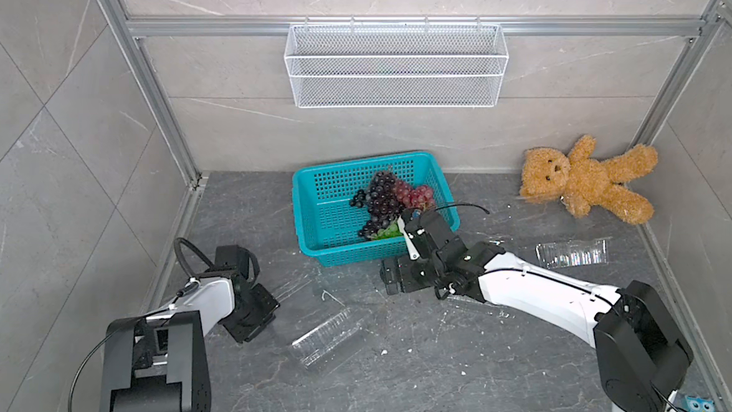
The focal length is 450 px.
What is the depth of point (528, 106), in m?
1.106
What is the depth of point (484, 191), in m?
1.206
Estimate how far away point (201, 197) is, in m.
1.216
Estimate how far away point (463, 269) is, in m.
0.652
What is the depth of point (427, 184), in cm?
113.5
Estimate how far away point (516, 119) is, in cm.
114.3
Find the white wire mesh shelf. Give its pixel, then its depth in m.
(470, 71), 0.901 m
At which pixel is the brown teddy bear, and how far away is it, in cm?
(549, 175), 111.3 cm
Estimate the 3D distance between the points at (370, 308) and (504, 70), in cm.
56.2
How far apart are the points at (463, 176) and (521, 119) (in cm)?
20.8
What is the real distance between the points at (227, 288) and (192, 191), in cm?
69.0
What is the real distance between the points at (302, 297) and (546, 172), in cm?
65.5
